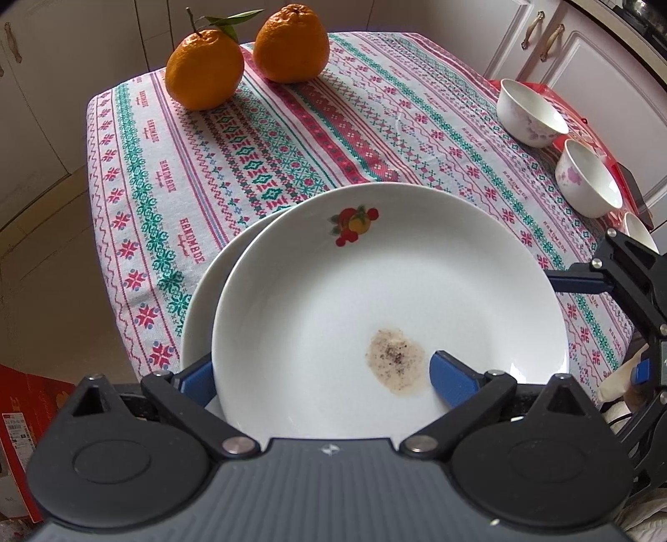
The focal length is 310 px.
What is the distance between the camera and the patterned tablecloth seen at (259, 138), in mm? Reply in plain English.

The camera is separated from the patterned tablecloth seen at (259, 138) by 249 mm.

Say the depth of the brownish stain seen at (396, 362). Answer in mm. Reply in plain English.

The depth of the brownish stain seen at (396, 362) is 155 mm.

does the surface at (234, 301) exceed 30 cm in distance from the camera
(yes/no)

no

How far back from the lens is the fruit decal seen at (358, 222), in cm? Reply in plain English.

Measured from the camera, the fruit decal seen at (358, 222) is 17.2 cm away.

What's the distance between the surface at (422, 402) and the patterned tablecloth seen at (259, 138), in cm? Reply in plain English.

The direct distance between the surface at (422, 402) and the patterned tablecloth seen at (259, 138) works out to 24.1 cm.

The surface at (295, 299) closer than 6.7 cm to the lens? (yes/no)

no

